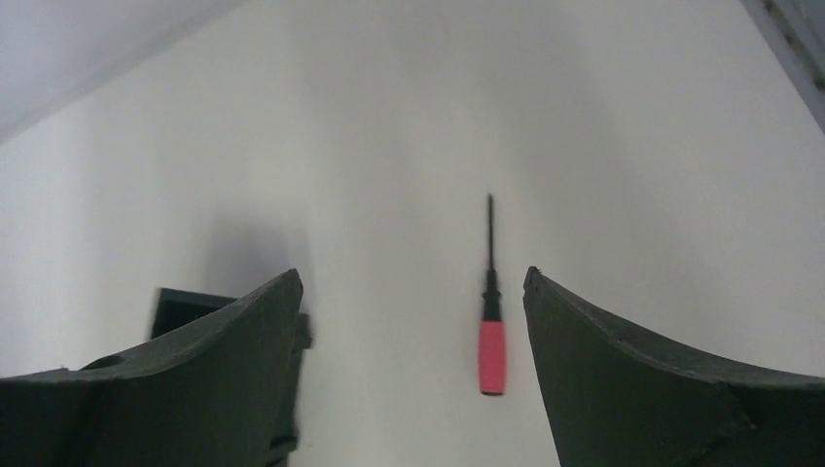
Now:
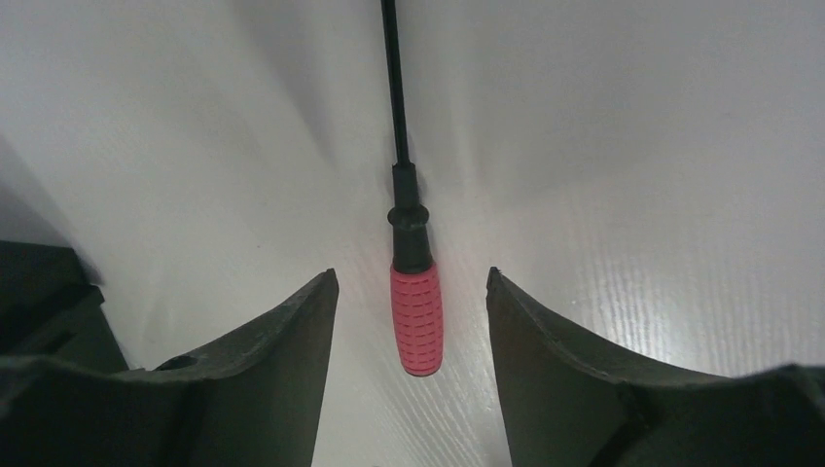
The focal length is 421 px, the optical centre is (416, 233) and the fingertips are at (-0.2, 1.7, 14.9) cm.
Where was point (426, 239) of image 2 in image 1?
[499, 309]
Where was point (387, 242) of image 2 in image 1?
[478, 313]
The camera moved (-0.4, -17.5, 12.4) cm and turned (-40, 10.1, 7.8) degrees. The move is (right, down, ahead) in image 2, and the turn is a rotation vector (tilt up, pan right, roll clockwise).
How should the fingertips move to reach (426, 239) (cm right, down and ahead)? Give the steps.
Match in image 1: (499, 309)
Lens distortion: small
Without the rotation = (499, 309) rotated by (40, -10.1, -7.8) degrees = (415, -15)
Parallax in y = -15 − 239 = -254 px
Pixels from centre = -15 − 233 = -248 px
Depth = (focal length × move down − pixels from centre × move ahead) / parallax = (421 × (-17.5) − (-248) × 12.4) / (-254) = (-7367.5 − (-3075.2)) / (-254) = -4292.3 / (-254) = 16.9 cm
Right of the camera = (x − centre x) × depth / focal length = (426 − 416) × 16.9 / 421 = 0.4 cm
Down from the camera = (y − centre y) × depth / focal length = (239 − 233) × 16.9 / 421 = 0.2 cm
From the fingertips = (right, down, depth) − fingertips = (0.4, 0.2, 16.9) − (-0.2, 1.7, 14.9) = (0.6, -1.5, 2.0) cm
Between the fingers? no
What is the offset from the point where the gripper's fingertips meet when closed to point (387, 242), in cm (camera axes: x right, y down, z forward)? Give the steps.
Match in image 1: (478, 313)
Lens distortion: small
Without the rotation = (478, 313) rotated by (40, -10.1, -7.8) degrees = (392, -7)
Parallax in y = -7 − 242 = -249 px
Pixels from centre = -7 − 233 = -240 px
Depth = (focal length × move down − pixels from centre × move ahead) / parallax = (421 × (-17.5) − (-240) × 12.4) / (-249) = (-7367.5 − (-2976)) / (-249) = -4391.5 / (-249) = 17.6 cm
Right of the camera = (x − centre x) × depth / focal length = (387 − 416) × 17.6 / 421 = -1.2 cm
Down from the camera = (y − centre y) × depth / focal length = (242 − 233) × 17.6 / 421 = 0.4 cm
From the fingertips = (right, down, depth) − fingertips = (-1.2, 0.4, 17.6) − (-0.2, 1.7, 14.9) = (-1.0, -1.3, 2.7) cm
Between the fingers? no
